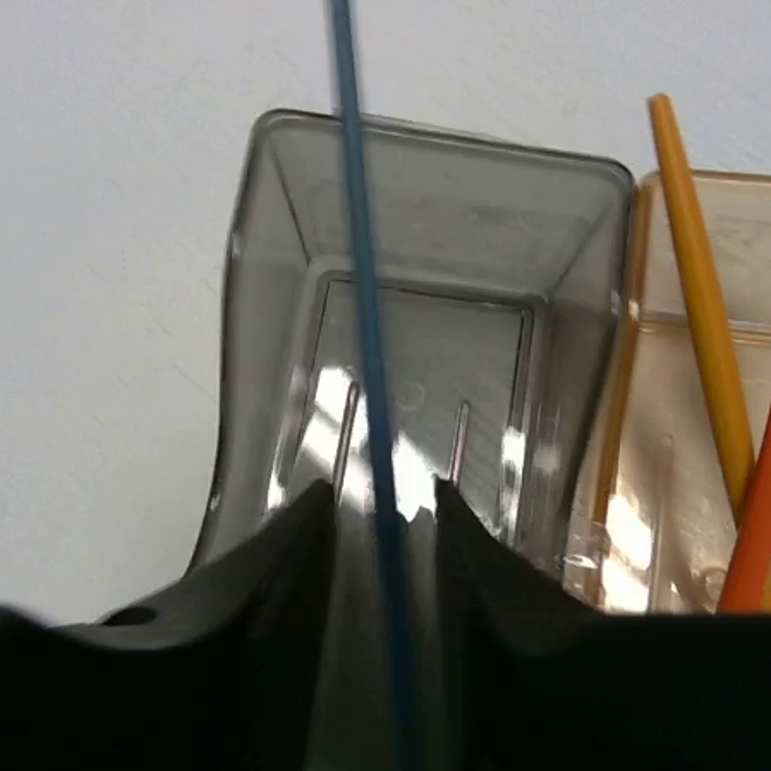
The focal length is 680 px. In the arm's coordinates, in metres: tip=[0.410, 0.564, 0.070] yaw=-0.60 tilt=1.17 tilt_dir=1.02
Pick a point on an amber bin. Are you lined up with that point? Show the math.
Amber bin: at (756, 181)
Spot straight below the gripper: (406, 521)
Error right in the image ~ 0.081 m
Error up in the image ~ 0.063 m
Image right, in the arm's axes = (cos(yaw), sin(yaw)) = (cos(-0.60), sin(-0.60)) = (0.825, -0.565)
Image up, in the arm's axes = (-sin(yaw), cos(yaw)) = (0.565, 0.825)
Move = error right * image right + error up * image up = 0.081 * (0.825, -0.565) + 0.063 * (0.565, 0.825) = (0.102, 0.006) m
Target = tip + move = (0.410, 0.564) + (0.102, 0.006) = (0.512, 0.570) m
Length of the move = sqrt(0.102**2 + 0.006**2) = 0.102 m
Lined up (within 0.02 m)? 0.102 >= 0.02, so no
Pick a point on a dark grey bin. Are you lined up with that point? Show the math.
Dark grey bin: at (430, 206)
Spot straight below the gripper: (406, 521)
Error right in the image ~ 0.010 m
Error up in the image ~ 0.074 m
Image right, in the arm's axes = (cos(yaw), sin(yaw)) = (cos(-0.60), sin(-0.60)) = (0.825, -0.565)
Image up, in the arm's axes = (-sin(yaw), cos(yaw)) = (0.565, 0.825)
Move = error right * image right + error up * image up = 0.010 * (0.825, -0.565) + 0.074 * (0.565, 0.825) = (0.050, 0.055) m
Target = tip + move = (0.410, 0.564) + (0.050, 0.055) = (0.460, 0.619) m
Length of the move = sqrt(0.050**2 + 0.055**2) = 0.074 m
Lined up (within 0.02 m)? 0.074 >= 0.02, so no
